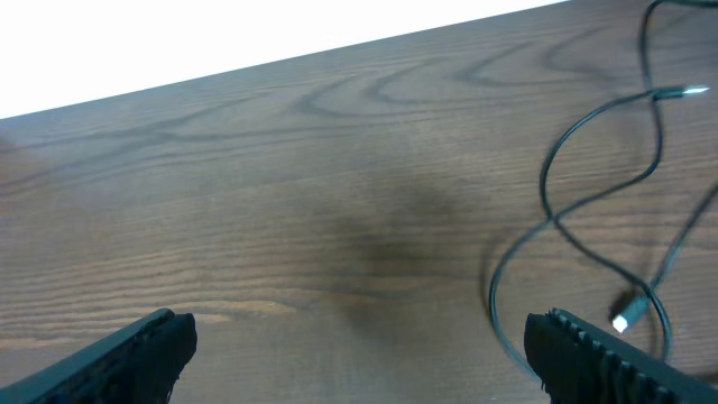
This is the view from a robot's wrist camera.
> Judging by depth only, is the point at x=375, y=227 nearer to the viewer than the point at x=61, y=147? (Y/N)
Y.
> Compute the norm of the vector from the point at x=436, y=218 to the point at x=61, y=147. Measure in cm. Digits only.
50.9
> How far is the point at x=56, y=322 from where the picture was taken? Measure in cm. Digits only.
35.3
